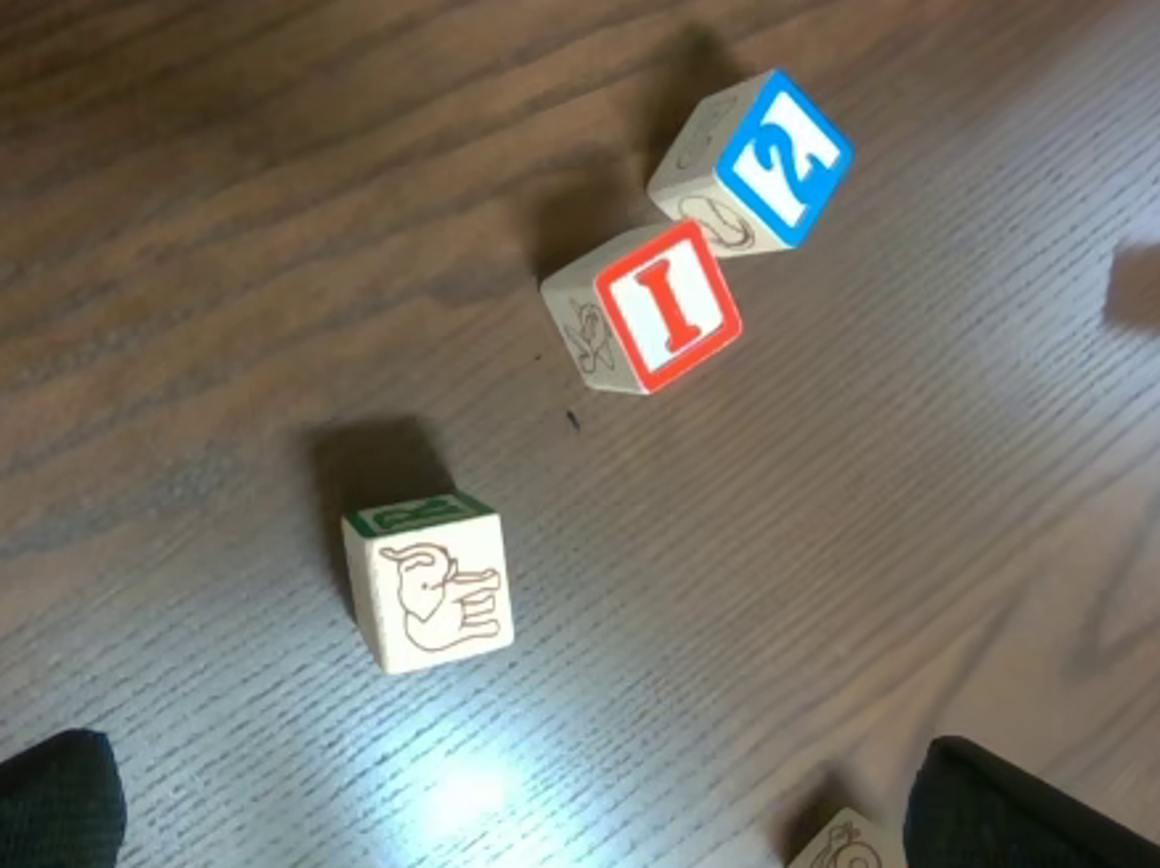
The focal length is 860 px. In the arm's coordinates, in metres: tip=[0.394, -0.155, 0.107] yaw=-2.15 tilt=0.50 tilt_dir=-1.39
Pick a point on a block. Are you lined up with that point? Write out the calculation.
Block: at (427, 554)
Spot straight below the gripper: (320, 561)
Offset right in the picture ≈ 0.017 m
Offset up in the picture ≈ 0.007 m
Picture right, in the arm's axes = (cos(yaw), sin(yaw)) = (cos(-2.15), sin(-2.15)) = (-0.547, -0.837)
Picture up, in the arm's axes = (-sin(yaw), cos(yaw)) = (0.837, -0.547)
Move = offset right * picture right + offset up * picture up = 0.017 * (-0.547, -0.837) + 0.007 * (0.837, -0.547) = (-0.003, -0.018) m
Goal = tip + move = (0.394, -0.155) + (-0.003, -0.018) = (0.391, -0.173) m
Distance to move = sqrt((-0.003)^2 + (-0.018)^2) = 0.018 m
Lined up (within 0.02 m)? 0.018 < 0.02, so yes
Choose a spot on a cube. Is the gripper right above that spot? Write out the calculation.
Cube: at (639, 300)
Spot straight below the gripper: (320, 561)
Offset right in the picture ≈ 0.065 m
Offset up in the picture ≈ 0.060 m
Picture right, in the arm's axes = (cos(yaw), sin(yaw)) = (cos(-2.15), sin(-2.15)) = (-0.547, -0.837)
Picture up, in the arm's axes = (-sin(yaw), cos(yaw)) = (0.837, -0.547)
Move = offset right * picture right + offset up * picture up = 0.065 * (-0.547, -0.837) + 0.060 * (0.837, -0.547) = (0.015, -0.087) m
Goal = tip + move = (0.394, -0.155) + (0.015, -0.087) = (0.409, -0.242) m
Distance to move = sqrt(0.015^2 + (-0.087)^2) = 0.088 m
Lined up (within 0.02 m)? 0.088 >= 0.02, so no
